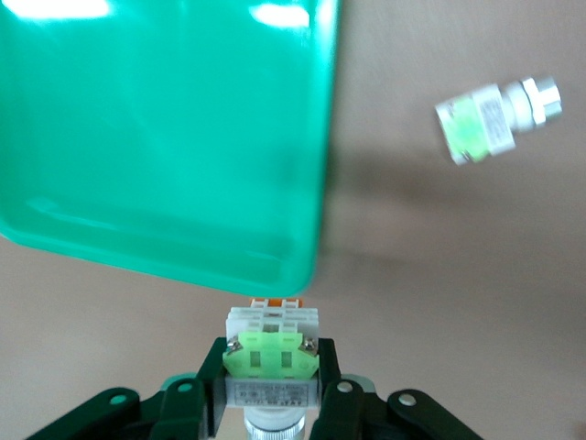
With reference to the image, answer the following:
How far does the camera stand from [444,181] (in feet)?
0.820

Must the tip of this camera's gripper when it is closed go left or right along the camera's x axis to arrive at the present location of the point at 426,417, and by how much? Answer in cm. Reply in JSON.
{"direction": "right", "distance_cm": 4.7}

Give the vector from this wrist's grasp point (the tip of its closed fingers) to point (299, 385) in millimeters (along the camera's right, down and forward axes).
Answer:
(12, -1, -31)

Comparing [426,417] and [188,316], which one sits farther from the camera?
[188,316]

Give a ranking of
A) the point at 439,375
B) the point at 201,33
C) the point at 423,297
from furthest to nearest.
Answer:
the point at 439,375 → the point at 423,297 → the point at 201,33

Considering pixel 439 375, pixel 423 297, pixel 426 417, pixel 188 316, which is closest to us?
pixel 426 417

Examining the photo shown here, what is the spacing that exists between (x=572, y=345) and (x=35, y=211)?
500 mm

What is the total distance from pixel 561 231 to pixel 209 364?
24.7cm

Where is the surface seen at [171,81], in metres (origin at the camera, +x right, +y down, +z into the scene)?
(-0.095, -0.109, 0.270)

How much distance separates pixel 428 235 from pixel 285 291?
0.121 m

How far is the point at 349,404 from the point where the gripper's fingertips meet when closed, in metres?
0.064

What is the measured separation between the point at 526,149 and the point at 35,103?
1.291 ft

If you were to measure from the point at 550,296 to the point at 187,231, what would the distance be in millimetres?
298

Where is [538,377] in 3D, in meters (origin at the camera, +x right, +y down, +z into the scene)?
(0.199, 0.126, 0.289)

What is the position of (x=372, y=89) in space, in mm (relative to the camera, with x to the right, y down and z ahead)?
(51, -91, 239)

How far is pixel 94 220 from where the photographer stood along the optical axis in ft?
1.137

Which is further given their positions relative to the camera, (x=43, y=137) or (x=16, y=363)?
(x=16, y=363)

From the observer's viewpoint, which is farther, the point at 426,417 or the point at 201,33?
the point at 201,33

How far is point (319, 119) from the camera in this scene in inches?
9.48

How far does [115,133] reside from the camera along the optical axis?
302mm

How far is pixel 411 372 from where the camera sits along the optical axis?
320mm

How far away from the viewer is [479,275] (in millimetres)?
270

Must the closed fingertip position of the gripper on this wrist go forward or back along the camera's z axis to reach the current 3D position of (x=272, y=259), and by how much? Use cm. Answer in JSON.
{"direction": "forward", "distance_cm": 13.9}

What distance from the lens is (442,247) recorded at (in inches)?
10.56

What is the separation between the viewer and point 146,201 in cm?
32.0

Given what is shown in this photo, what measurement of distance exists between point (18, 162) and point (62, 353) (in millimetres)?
249

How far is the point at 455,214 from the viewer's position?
0.842 ft
